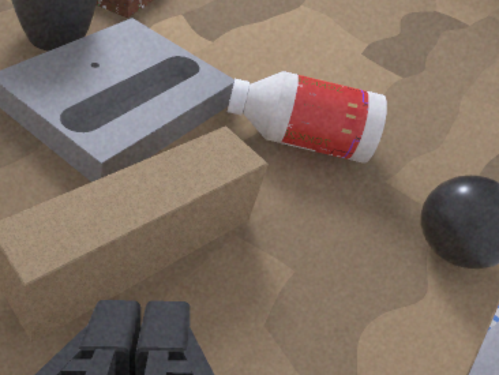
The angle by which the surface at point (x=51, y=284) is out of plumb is 0°.
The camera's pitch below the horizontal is 45°.
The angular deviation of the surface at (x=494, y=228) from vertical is 41°.
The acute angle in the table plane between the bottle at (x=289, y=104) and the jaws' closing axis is 10°.
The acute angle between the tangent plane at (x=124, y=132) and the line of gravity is 90°.
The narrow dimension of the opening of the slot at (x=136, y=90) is 34 mm.
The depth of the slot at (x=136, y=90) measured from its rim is 24 mm.
